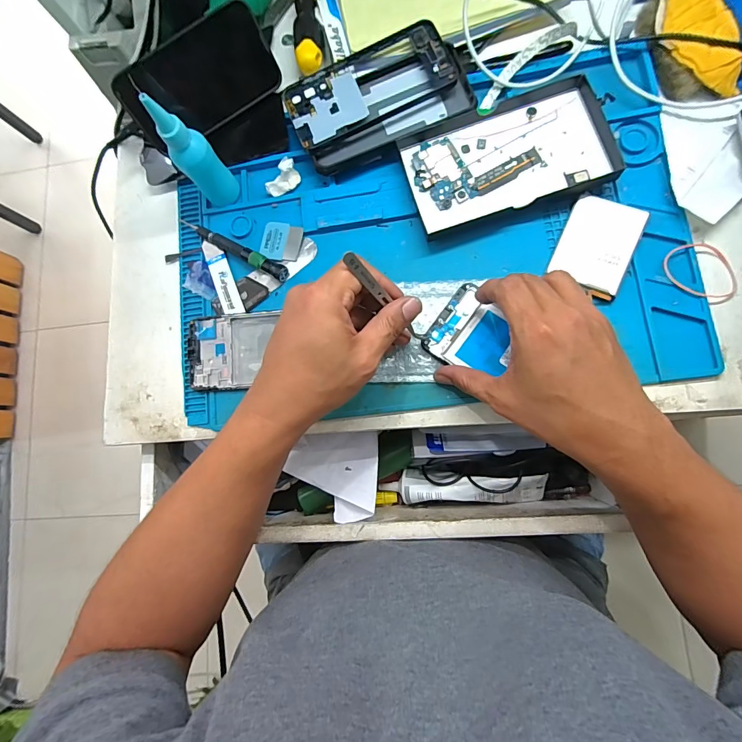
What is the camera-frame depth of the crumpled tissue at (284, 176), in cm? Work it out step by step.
Edges: (293, 159), (269, 195)
Physical size parallel to the image plane ≈ 4.3 cm
Size in pixels = √((293 − 269)² + (195 − 159)²) = 43 px
Focal length ≈ 390 px
Distance = focal length × physical size ÷ size in pixels = 390 × 4.3 ÷ 43 = 39.0 cm
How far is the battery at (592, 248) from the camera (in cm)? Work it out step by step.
Edges: (629, 206), (592, 294)
Physical size parallel to the image plane ≈ 8.5 cm
Size in pixels = √((629 − 592)² + (294 − 206)²) = 95 px
Distance = focal length × physical size ÷ size in pixels = 390 × 8.5 ÷ 95 = 34.9 cm
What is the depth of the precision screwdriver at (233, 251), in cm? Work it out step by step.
Edges: (186, 222), (288, 277)
Physical size parallel to the image plane ≈ 11.6 cm
Size in pixels = √((288 − 186)² + (277 − 222)²) = 116 px
Distance = focal length × physical size ÷ size in pixels = 390 × 11.6 ÷ 116 = 39.0 cm
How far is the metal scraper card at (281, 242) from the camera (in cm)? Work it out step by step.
Edges: (262, 237), (300, 247)
Physical size parallel to the image plane ≈ 4.0 cm
Size in pixels = √((300 − 262)² + (247 − 237)²) = 39 px
Distance = focal length × physical size ÷ size in pixels = 390 × 4.0 ÷ 39 = 40.0 cm
